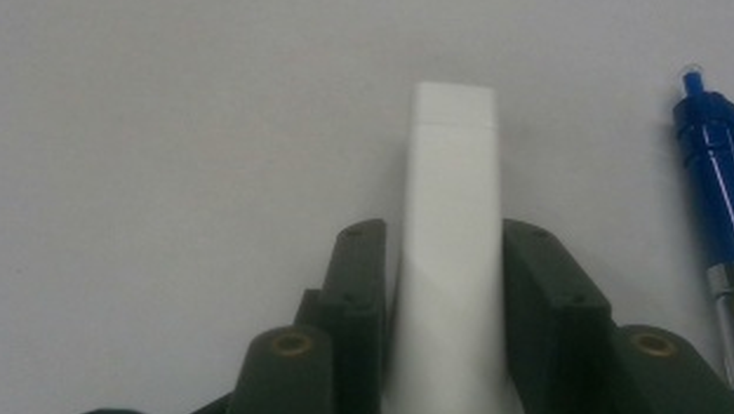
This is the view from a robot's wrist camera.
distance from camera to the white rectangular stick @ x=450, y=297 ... 8 centimeters
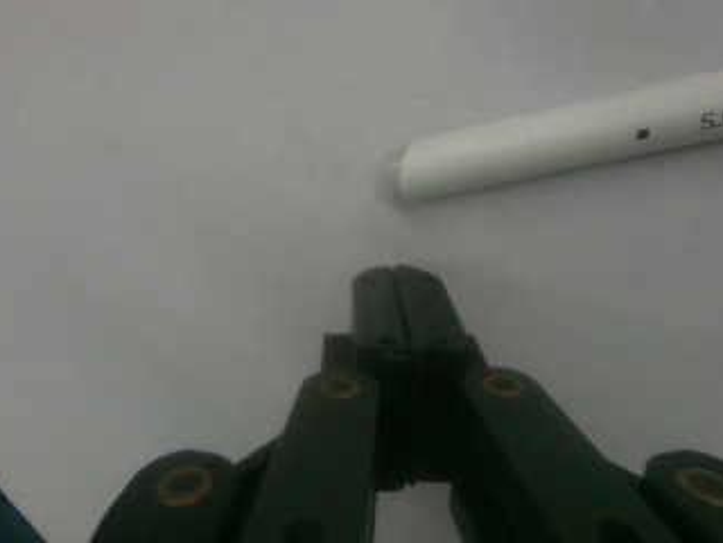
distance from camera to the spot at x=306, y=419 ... 6 centimeters
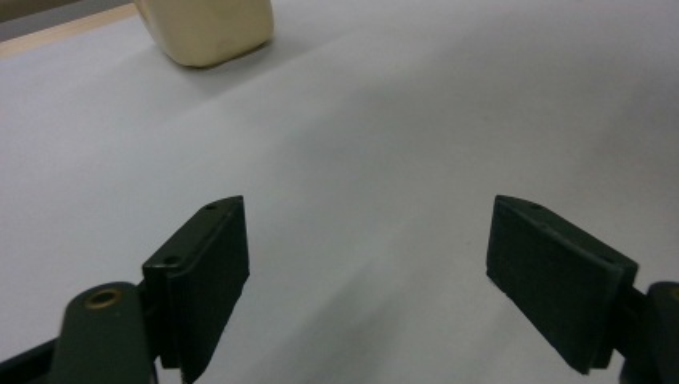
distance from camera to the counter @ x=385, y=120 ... 22 centimeters
